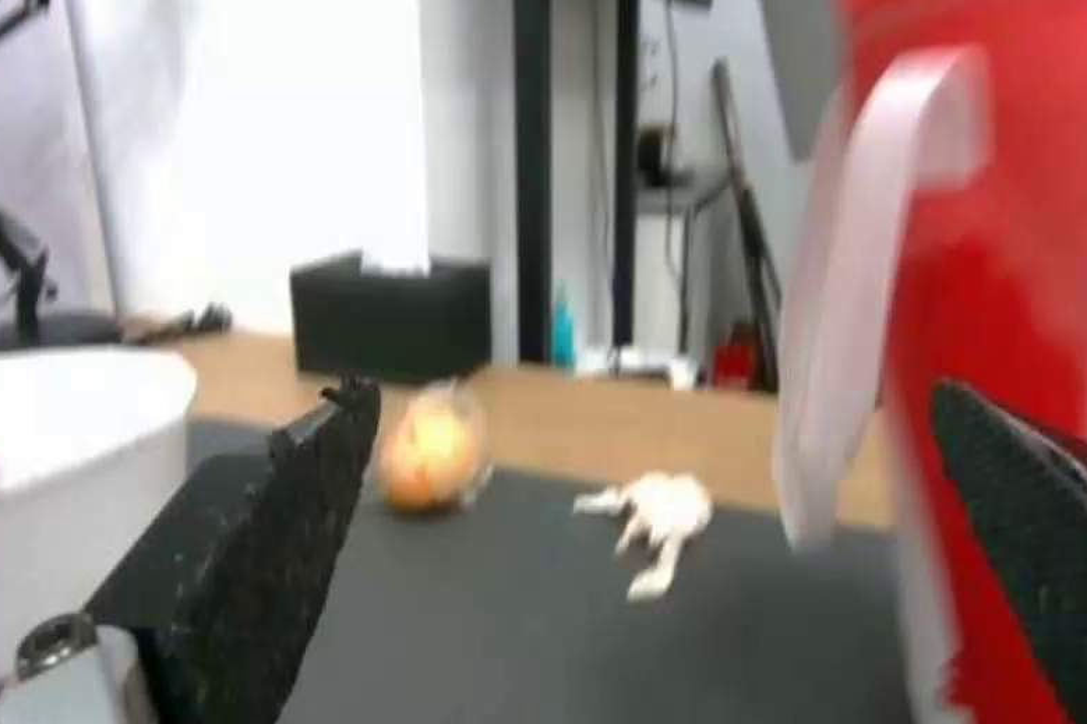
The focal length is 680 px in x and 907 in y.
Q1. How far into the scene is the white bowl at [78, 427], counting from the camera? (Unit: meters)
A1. 0.510 meters

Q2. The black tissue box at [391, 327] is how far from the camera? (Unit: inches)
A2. 30.0 inches

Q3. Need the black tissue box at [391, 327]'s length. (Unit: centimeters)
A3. 22.6 centimeters

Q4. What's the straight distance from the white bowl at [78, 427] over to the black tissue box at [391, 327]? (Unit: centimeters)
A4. 30.7 centimeters

